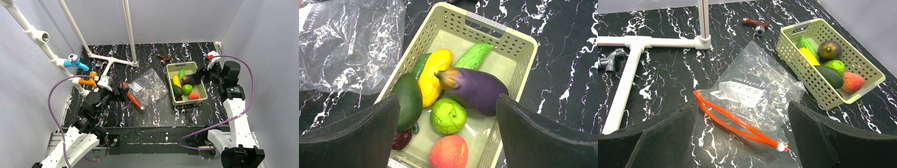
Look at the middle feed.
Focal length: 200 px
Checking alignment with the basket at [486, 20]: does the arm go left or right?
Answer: Right
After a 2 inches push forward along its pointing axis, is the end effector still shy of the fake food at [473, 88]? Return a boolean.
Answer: True
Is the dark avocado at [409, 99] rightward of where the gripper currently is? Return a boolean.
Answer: False
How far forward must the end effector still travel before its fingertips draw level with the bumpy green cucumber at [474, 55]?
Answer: Around 19.1 centimetres
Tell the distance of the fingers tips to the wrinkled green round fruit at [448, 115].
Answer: Around 18.4 centimetres
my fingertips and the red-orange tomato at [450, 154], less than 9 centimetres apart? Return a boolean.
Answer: False
